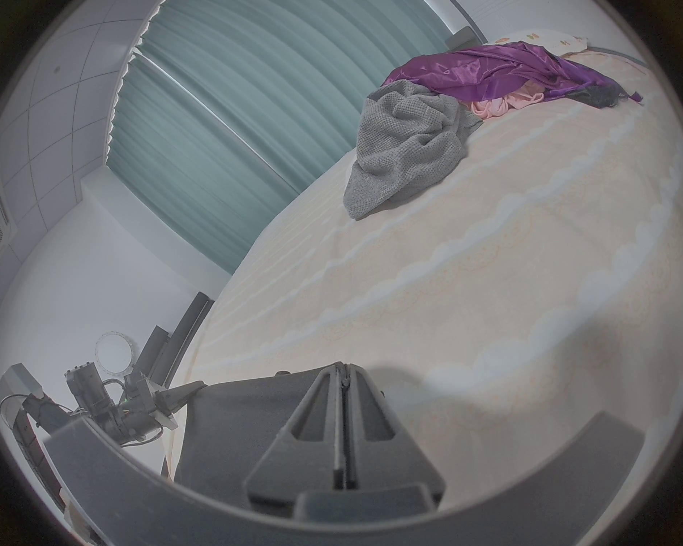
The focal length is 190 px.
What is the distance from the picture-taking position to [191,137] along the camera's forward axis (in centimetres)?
114.1

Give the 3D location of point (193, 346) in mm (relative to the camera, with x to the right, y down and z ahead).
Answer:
(-646, 322, 653)

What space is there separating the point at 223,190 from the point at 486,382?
6.804ft

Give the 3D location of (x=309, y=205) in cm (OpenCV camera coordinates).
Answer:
(-11.2, -23.7, 63.2)

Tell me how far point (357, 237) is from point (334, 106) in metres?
1.358

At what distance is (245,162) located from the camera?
1.341 m

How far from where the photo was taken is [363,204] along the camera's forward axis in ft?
0.742

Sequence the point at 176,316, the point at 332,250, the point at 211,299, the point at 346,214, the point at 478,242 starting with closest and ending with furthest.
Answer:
the point at 478,242 < the point at 332,250 < the point at 346,214 < the point at 176,316 < the point at 211,299

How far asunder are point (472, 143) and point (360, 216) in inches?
6.97

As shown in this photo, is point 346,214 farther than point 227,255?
No

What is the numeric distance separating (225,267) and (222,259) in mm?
165

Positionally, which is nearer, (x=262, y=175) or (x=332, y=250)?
(x=332, y=250)

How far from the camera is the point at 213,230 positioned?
188.3cm

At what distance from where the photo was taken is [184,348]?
1.579 m

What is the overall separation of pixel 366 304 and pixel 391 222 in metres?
0.095

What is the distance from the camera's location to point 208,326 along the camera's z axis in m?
0.610

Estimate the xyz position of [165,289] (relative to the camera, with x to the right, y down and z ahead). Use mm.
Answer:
(-2130, 203, 1738)

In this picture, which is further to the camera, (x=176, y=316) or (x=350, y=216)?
(x=176, y=316)

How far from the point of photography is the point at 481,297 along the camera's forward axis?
8.6 centimetres

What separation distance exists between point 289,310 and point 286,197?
155.8 centimetres

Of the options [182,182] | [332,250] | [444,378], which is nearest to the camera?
[444,378]

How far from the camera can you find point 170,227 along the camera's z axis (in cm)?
187.3

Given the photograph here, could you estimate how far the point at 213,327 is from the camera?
0.533 m
